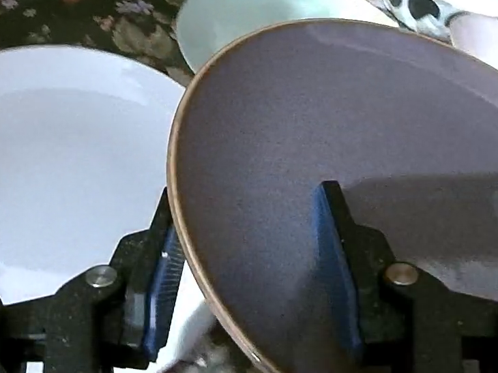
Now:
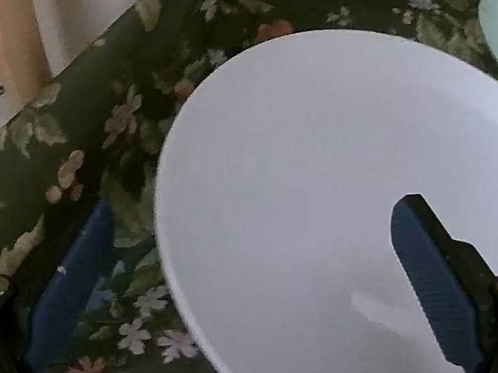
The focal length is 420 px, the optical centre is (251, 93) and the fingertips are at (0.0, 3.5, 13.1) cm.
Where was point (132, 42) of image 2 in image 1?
out of view
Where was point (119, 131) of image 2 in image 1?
out of view
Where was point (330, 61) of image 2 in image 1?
[0, 81]
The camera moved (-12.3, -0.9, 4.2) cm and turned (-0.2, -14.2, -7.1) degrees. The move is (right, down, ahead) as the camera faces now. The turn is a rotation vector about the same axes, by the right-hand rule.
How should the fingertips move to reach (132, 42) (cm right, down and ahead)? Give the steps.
Match in image 1: out of view, so can't triangulate
Depth: about 13.6 cm
Right of the camera: about -4.0 cm
Down from the camera: about -1.7 cm
From the fingertips = (right, down, depth) - fingertips = (-4.0, -1.7, 13.6) - (0.0, 3.5, 13.1) = (-4.0, -5.2, 0.5) cm
Would closing now pinch that exact spot? no
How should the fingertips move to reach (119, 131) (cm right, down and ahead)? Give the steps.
Match in image 1: out of view, so can't triangulate
Depth: about 14.7 cm
Right of the camera: about -4.8 cm
Down from the camera: about 1.4 cm
From the fingertips = (right, down, depth) - fingertips = (-4.8, 1.4, 14.7) - (0.0, 3.5, 13.1) = (-4.8, -2.1, 1.6) cm
Would closing now pinch that exact spot? no
